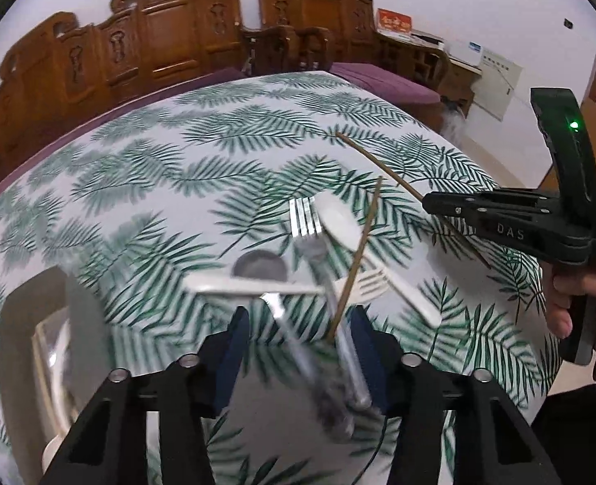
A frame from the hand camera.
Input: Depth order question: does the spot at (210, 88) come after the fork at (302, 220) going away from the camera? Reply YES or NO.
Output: YES.
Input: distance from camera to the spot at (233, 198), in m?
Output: Around 0.257 meters.
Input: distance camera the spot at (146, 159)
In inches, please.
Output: Around 12.2 inches.
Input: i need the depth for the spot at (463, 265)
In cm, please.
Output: Around 21.5 centimeters.
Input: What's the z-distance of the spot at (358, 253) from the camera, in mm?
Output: Around 212 millimeters.
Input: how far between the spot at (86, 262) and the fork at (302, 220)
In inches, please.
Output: Around 9.4 inches.
